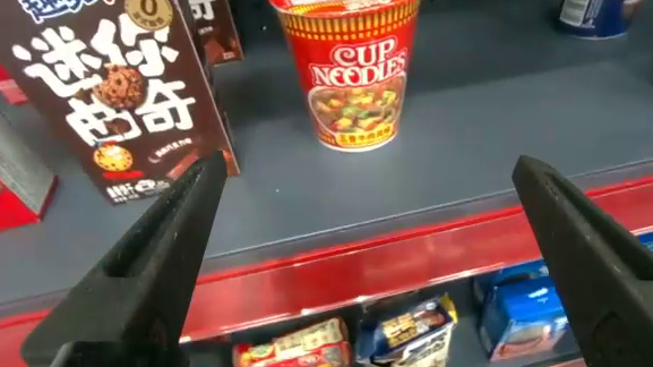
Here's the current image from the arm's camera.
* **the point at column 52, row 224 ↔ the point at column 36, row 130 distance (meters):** 0.118
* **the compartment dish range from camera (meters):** can't see any compartment dish
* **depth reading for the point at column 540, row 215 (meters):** 0.105
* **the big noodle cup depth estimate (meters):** 0.189
